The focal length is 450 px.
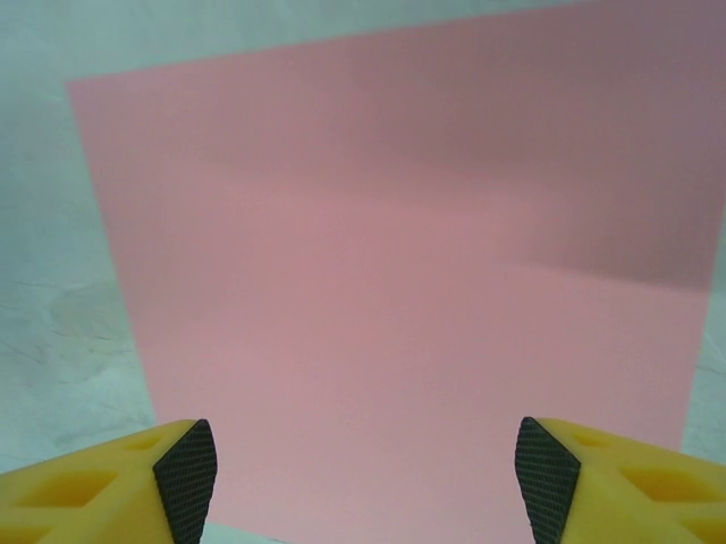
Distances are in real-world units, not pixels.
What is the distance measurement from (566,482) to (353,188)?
0.303 feet

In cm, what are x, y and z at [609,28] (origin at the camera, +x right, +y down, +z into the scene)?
(5.7, -5.6, 10.0)

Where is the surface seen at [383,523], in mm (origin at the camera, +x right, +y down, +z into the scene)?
(10, 99, 175)

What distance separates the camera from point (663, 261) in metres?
0.112

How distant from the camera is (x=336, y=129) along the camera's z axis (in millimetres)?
129

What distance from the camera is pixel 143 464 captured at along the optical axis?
0.070 metres

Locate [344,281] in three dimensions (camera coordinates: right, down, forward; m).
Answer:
(-0.004, 0.003, 0.145)

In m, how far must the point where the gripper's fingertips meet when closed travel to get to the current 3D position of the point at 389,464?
0.080

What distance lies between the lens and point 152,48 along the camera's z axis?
0.139 m

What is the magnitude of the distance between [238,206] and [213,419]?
95 millimetres

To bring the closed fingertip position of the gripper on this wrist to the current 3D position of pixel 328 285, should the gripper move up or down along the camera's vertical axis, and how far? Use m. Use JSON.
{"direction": "up", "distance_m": 0.031}

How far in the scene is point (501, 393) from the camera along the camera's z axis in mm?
139

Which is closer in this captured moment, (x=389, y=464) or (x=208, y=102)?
(x=208, y=102)

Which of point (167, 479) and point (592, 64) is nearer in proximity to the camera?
point (167, 479)

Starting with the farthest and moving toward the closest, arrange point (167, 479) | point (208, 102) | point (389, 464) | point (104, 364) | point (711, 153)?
point (104, 364)
point (389, 464)
point (208, 102)
point (711, 153)
point (167, 479)

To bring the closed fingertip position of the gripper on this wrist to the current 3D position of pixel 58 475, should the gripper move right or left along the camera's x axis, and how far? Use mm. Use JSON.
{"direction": "left", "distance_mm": 48}

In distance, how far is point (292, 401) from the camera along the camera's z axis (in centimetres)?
16.9

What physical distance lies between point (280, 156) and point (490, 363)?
0.091 metres

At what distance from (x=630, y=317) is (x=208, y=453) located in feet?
0.364

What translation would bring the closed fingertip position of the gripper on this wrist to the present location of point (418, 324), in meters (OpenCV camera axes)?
(0.018, -0.019, 0.048)

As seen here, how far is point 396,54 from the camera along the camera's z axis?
117 mm

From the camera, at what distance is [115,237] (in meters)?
0.171

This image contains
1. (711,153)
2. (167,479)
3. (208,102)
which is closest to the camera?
(167,479)

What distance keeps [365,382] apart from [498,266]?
0.202 ft

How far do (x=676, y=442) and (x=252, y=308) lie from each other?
0.454 ft

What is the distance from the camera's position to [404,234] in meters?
0.132
